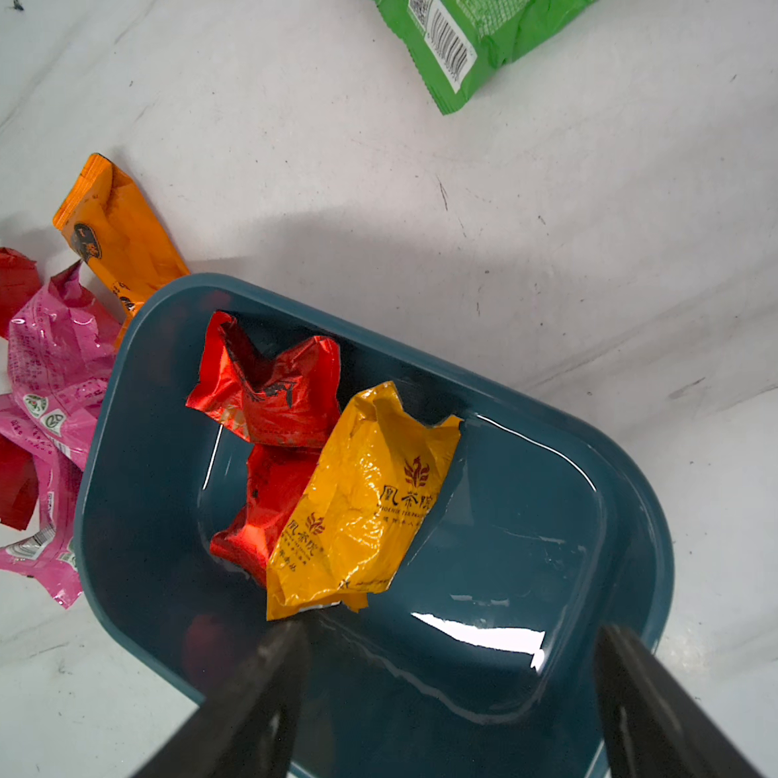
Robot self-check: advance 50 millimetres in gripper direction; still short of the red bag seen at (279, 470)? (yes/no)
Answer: yes
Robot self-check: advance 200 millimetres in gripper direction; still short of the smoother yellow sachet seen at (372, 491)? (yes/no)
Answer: no
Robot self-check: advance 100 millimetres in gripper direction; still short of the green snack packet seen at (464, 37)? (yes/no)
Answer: yes
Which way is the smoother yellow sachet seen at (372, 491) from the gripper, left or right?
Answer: left
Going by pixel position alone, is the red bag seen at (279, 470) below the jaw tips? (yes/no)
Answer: no
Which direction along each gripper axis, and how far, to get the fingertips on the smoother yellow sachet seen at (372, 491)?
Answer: 34 millimetres left, then 23 millimetres down, then 80 millimetres forward
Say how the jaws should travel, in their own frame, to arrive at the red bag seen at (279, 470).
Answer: 88 millimetres left, then 40 millimetres down, then 118 millimetres forward
